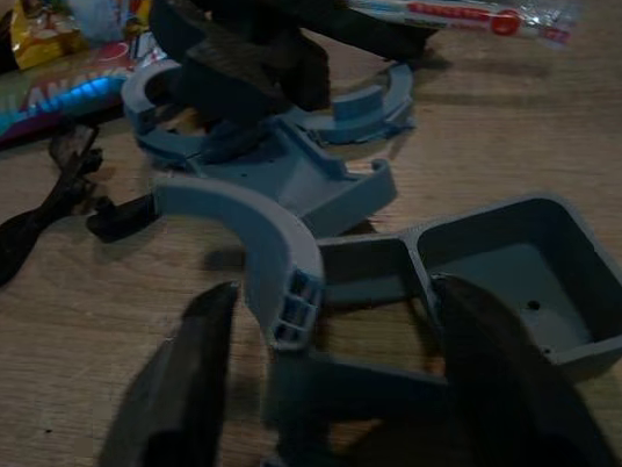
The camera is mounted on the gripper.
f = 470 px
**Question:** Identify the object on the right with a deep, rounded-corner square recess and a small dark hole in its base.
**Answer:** It is a grey-blue, open-topped tray-like plastic part.

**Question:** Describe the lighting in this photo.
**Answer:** Dim and shadowy.

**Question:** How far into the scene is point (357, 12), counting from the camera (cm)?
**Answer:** Around 21.8 centimeters

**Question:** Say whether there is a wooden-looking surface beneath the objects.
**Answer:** Yes, there is.

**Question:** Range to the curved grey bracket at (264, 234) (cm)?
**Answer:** Around 12.8 centimeters

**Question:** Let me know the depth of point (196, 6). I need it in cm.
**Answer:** Around 17.8 centimeters

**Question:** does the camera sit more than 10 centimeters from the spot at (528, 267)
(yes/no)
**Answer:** Yes

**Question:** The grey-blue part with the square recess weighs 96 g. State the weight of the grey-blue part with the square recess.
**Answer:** 96 g

